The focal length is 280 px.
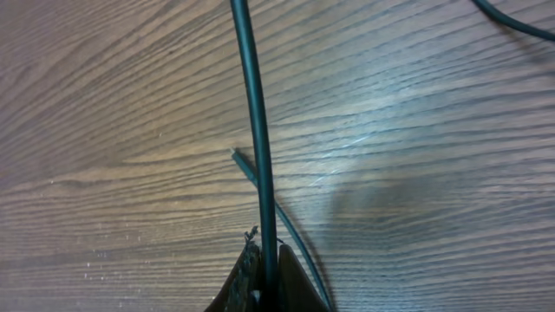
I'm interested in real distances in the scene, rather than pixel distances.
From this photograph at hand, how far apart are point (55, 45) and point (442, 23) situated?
33.3 cm

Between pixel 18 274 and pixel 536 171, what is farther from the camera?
pixel 18 274

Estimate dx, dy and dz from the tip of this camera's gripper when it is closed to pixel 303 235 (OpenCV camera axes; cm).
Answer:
(1.9, 1.9, 9.2)

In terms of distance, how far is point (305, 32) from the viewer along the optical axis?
19.0 centimetres

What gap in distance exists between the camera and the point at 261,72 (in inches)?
7.89

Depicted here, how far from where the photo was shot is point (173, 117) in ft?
0.736

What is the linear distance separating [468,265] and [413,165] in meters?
0.063

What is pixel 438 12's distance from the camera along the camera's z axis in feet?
0.539

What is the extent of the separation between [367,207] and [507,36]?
0.401 ft

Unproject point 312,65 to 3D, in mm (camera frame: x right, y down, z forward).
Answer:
(25, -60, 188)

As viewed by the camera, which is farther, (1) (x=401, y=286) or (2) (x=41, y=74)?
(2) (x=41, y=74)

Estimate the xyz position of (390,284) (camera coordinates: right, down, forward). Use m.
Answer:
(0.070, 0.079, 0.169)

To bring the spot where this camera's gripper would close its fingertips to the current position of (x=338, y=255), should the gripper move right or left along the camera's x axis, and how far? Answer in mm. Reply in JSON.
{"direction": "right", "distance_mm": 41}

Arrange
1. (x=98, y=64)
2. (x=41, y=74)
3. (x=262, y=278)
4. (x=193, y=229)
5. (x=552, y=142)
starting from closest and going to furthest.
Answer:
1. (x=262, y=278)
2. (x=552, y=142)
3. (x=193, y=229)
4. (x=98, y=64)
5. (x=41, y=74)

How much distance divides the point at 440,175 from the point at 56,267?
1.093 feet

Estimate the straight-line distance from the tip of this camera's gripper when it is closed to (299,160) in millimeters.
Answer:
101

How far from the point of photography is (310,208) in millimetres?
186

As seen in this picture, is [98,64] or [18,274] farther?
[18,274]

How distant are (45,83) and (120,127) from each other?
0.364 ft

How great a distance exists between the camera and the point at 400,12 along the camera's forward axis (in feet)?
0.561

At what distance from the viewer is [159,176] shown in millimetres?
227

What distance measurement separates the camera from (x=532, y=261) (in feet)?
0.481

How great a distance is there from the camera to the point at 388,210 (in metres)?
0.170

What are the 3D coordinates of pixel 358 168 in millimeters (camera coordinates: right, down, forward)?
(52, 9, 177)

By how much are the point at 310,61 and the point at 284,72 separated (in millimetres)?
19

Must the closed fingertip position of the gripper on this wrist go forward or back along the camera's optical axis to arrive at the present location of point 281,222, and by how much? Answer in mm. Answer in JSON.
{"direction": "forward", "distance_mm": 97}

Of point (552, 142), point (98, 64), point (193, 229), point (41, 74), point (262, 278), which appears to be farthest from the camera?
point (41, 74)
